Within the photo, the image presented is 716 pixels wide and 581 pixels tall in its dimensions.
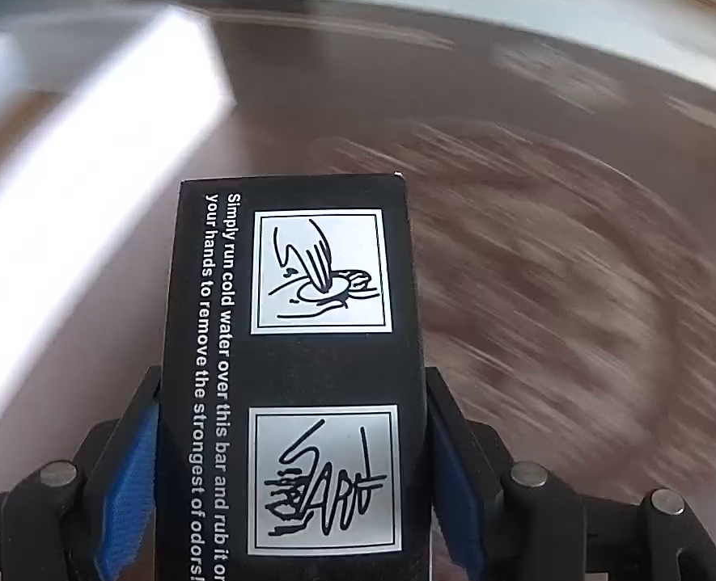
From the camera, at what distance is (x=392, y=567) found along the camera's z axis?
8.8cm

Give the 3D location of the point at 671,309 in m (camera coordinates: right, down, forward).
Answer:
(0.209, 0.017, 0.283)

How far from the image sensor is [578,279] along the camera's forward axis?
301mm

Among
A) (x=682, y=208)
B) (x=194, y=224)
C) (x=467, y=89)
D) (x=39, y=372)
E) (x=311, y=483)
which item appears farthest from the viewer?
(x=467, y=89)

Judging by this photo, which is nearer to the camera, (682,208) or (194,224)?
(194,224)

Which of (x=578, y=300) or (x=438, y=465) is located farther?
(x=578, y=300)

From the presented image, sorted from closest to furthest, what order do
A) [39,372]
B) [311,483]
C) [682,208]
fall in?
[311,483]
[39,372]
[682,208]

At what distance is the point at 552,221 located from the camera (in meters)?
0.328

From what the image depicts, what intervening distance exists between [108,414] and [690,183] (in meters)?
0.460

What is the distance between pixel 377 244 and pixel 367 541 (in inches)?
2.61

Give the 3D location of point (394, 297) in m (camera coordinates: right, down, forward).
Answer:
(0.008, 0.002, 0.112)

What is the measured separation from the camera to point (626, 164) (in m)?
0.354

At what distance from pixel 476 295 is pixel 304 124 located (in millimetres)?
207

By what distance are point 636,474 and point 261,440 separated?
9.16 inches

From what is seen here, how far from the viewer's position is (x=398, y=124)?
39.0 cm

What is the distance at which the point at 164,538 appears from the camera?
0.086 m

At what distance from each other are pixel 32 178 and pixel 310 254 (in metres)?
0.265

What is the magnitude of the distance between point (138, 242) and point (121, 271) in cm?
2.7

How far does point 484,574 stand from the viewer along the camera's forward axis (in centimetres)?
6.8

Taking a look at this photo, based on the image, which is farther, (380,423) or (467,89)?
(467,89)

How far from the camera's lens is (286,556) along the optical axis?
87 millimetres

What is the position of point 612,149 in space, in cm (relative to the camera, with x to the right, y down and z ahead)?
(21.5, -11.0, 36.4)

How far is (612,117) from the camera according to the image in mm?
386
